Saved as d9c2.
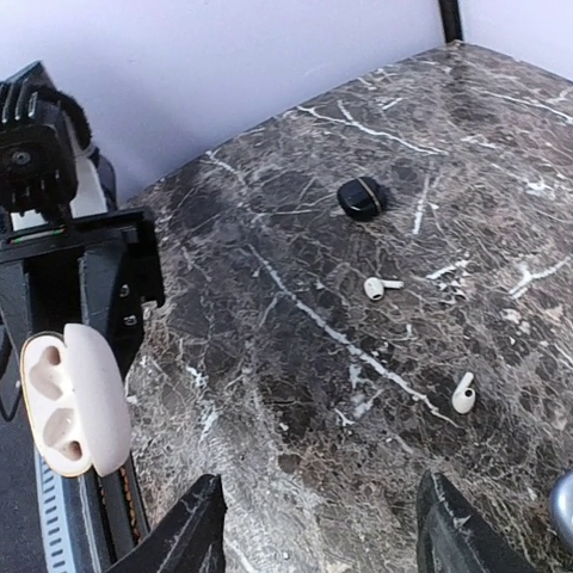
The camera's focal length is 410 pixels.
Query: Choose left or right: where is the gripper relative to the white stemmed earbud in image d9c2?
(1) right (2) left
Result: 2
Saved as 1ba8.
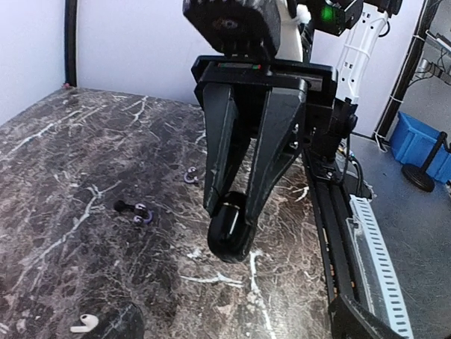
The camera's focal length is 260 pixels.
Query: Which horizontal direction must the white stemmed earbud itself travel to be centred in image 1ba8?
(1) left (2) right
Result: 2
